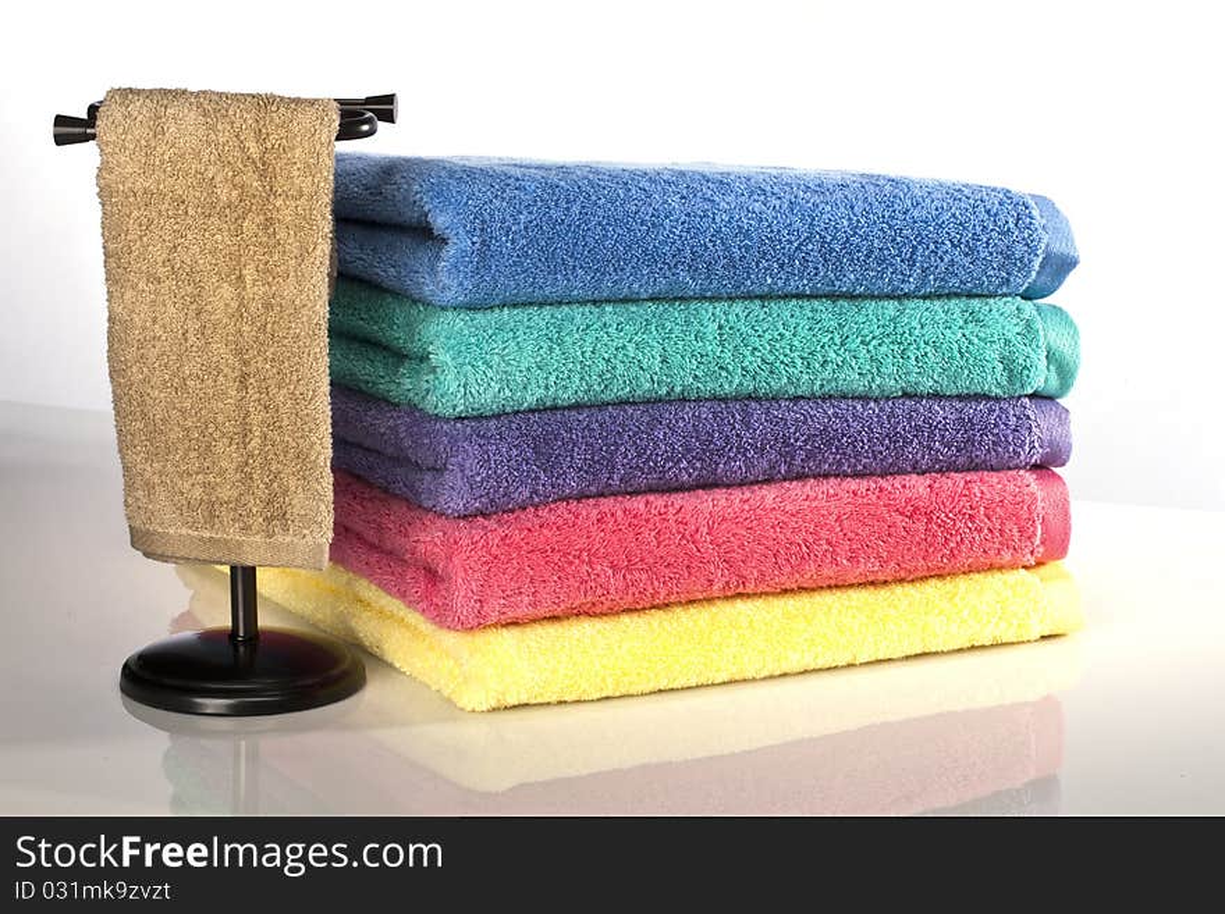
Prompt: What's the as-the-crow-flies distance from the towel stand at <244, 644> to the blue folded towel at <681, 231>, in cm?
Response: approximately 29.6 centimetres

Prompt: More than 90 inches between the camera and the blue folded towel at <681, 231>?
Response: no

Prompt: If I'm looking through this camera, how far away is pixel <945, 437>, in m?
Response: approximately 1.400 metres

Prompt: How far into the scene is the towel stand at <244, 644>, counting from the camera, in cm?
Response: approximately 132.7 centimetres

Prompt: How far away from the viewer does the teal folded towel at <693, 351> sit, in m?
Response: approximately 1.324 metres

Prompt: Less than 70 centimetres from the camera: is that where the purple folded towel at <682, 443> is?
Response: no

